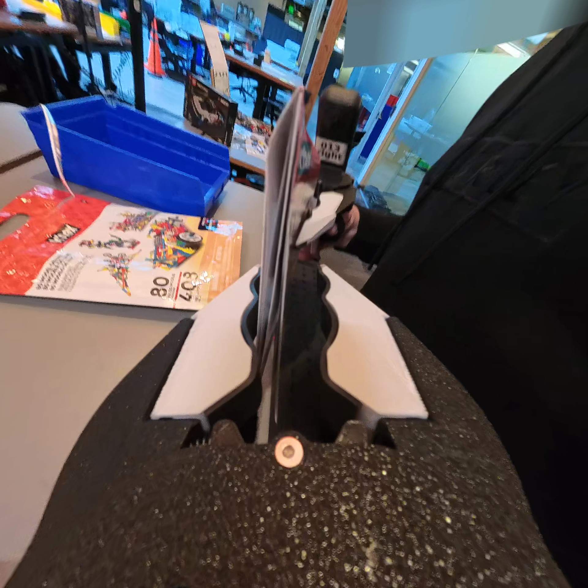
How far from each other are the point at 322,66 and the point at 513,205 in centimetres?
414.6

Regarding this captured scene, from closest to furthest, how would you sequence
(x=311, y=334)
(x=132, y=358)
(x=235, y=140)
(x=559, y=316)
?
(x=559, y=316) < (x=132, y=358) < (x=311, y=334) < (x=235, y=140)

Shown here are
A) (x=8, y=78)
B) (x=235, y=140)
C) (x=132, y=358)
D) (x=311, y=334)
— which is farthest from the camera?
(x=8, y=78)

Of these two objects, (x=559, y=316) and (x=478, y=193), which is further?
(x=478, y=193)

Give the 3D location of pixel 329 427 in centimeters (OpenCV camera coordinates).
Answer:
(4.4, 16.6, 30.6)

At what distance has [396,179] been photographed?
167.66 inches

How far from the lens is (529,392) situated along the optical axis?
171 millimetres

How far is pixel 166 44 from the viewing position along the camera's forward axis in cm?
449.0

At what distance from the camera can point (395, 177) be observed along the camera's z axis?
13.904 feet

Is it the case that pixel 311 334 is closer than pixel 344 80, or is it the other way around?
pixel 311 334

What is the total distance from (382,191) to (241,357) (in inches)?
198.00

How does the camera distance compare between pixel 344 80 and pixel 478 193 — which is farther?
pixel 344 80

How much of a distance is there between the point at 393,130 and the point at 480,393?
448.1cm

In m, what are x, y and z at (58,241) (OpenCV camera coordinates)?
(-0.343, -0.076, 0.358)

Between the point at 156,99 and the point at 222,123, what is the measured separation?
3266mm

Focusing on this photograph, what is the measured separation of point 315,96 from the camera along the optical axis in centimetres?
333.8

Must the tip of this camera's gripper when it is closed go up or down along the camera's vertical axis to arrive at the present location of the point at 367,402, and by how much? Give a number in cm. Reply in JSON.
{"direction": "down", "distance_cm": 4.4}

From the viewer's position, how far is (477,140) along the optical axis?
246mm

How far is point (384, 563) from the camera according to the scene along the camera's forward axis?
1.50 inches

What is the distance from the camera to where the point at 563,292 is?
6.43 inches

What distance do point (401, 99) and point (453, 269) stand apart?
14.843 ft

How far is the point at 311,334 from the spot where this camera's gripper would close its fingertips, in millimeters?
263

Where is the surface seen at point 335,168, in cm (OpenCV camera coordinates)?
(5.4, -16.2, 32.0)

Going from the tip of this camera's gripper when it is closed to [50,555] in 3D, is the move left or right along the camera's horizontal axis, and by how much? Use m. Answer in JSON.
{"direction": "left", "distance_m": 0.041}

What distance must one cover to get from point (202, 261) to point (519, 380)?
0.39 m

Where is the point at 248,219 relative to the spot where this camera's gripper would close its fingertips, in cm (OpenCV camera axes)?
(-11.1, -16.8, 45.2)

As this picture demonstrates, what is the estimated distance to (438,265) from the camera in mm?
245
